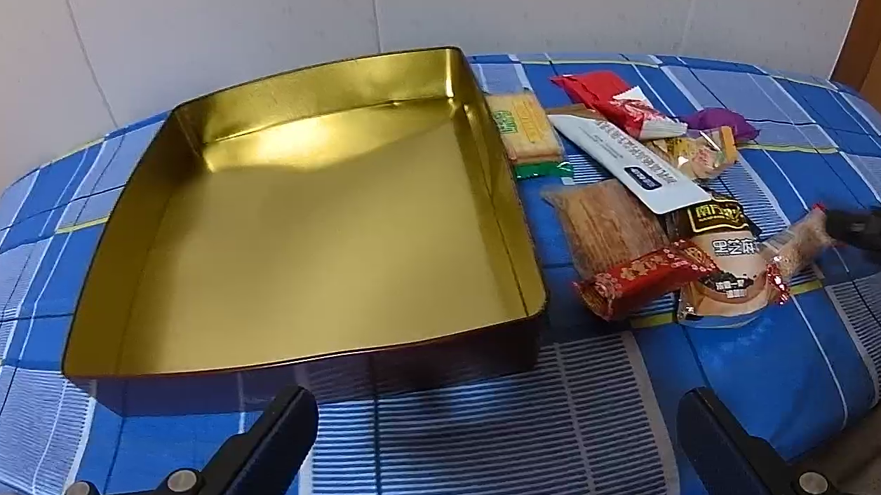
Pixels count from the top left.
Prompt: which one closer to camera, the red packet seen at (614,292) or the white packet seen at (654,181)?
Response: the red packet

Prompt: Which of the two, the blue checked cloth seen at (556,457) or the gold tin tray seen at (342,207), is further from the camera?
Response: the gold tin tray

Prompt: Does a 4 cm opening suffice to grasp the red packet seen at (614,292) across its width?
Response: yes

